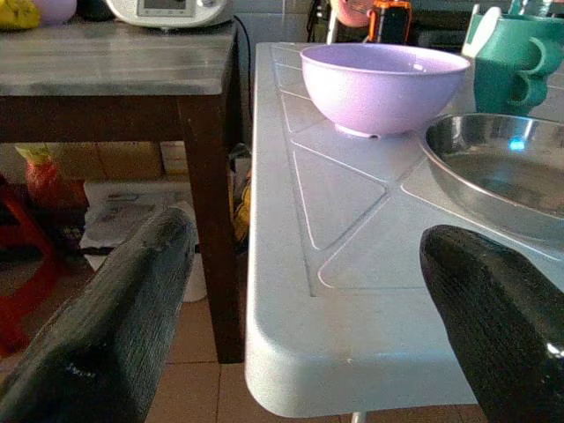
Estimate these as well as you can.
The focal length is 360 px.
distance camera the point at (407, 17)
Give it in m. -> About 0.612 m.
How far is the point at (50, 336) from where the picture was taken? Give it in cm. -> About 5.6 cm.
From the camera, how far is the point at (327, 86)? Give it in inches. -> About 10.8 in.
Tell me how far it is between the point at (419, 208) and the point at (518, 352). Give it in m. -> About 0.164 m.
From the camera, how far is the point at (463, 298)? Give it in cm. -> About 7.9 cm.
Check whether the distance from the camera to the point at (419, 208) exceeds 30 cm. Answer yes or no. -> No.
